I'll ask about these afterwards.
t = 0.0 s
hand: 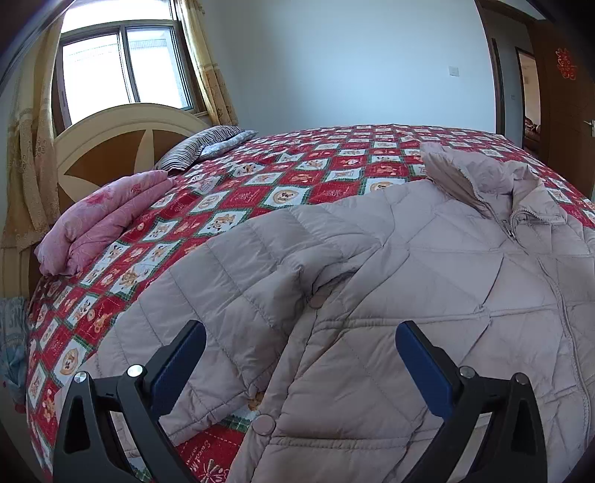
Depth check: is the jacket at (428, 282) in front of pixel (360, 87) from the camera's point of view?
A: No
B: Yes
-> B
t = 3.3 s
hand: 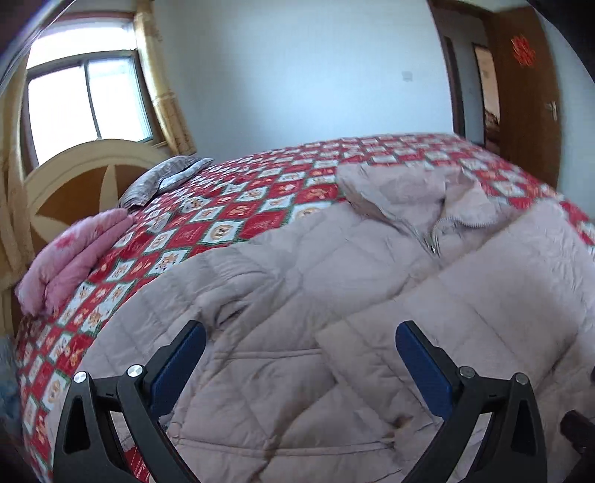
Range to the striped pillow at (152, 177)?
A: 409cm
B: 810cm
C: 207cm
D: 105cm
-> D
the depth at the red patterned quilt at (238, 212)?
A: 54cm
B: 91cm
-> A
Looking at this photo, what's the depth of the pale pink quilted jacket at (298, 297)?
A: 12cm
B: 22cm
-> B
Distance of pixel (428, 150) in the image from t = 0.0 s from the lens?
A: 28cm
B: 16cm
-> A
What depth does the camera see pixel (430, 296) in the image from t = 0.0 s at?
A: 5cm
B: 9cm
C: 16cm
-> C
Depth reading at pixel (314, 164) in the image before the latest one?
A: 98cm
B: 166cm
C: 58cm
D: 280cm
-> C
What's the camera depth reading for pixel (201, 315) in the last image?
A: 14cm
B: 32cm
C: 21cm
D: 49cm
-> C
